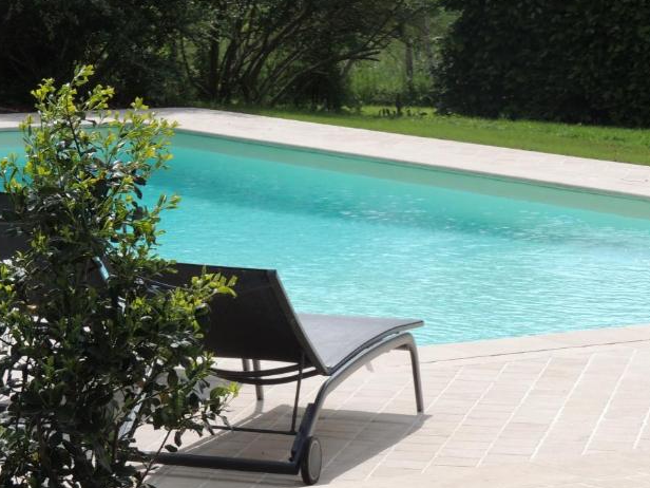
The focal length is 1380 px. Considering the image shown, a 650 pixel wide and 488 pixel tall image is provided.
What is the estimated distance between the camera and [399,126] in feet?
57.2

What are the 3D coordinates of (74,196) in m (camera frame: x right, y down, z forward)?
(-0.72, -0.14, 3.96)

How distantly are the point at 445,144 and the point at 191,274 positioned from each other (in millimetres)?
10558

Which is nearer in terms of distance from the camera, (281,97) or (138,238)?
(138,238)

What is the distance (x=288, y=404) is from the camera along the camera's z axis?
607 centimetres

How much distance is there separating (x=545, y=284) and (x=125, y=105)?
1081 centimetres

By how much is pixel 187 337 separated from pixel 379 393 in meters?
2.26

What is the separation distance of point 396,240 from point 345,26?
9.33 metres

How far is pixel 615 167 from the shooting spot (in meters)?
13.5

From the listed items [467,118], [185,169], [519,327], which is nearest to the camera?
[519,327]

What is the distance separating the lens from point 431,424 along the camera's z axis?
5606mm

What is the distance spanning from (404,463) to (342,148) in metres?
9.87

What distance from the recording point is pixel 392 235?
39.9ft

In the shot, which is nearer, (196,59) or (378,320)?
(378,320)

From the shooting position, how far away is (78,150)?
4.06 meters

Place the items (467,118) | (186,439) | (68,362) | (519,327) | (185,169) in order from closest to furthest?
1. (68,362)
2. (186,439)
3. (519,327)
4. (185,169)
5. (467,118)

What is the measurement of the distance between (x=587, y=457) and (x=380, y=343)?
101cm

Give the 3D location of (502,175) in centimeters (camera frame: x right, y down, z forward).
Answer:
(165, -63, 1293)

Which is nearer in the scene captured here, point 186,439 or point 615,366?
point 186,439

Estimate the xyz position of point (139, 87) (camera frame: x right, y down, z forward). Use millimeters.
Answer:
(-2667, -2257, 19859)

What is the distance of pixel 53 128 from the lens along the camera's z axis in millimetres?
4035

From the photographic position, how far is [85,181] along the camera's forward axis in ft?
13.0

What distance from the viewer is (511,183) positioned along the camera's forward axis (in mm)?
12904
